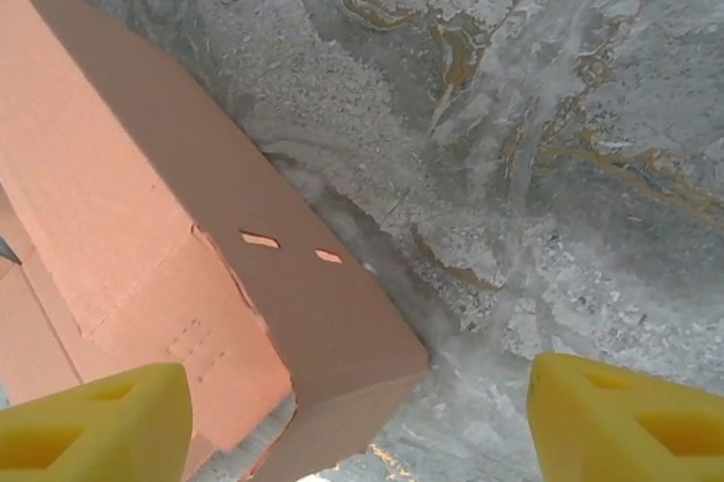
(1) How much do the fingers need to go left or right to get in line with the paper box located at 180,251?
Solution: 43 mm to the left
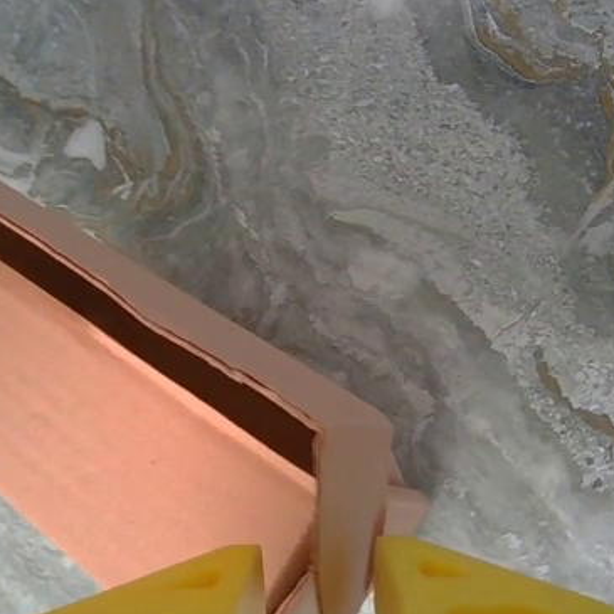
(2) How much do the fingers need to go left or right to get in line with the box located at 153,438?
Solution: 32 mm to the left
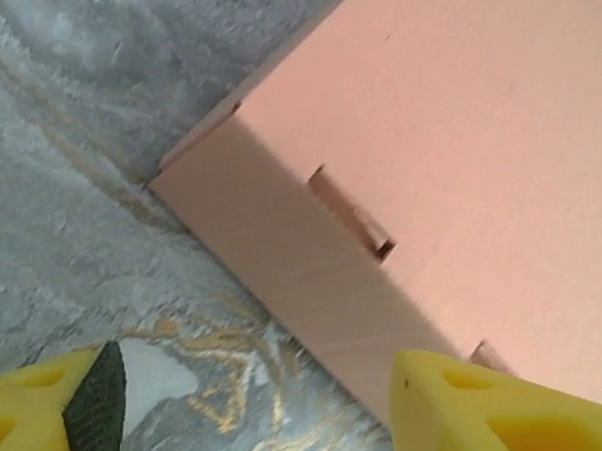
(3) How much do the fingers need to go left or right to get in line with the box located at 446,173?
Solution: 39 mm to the right
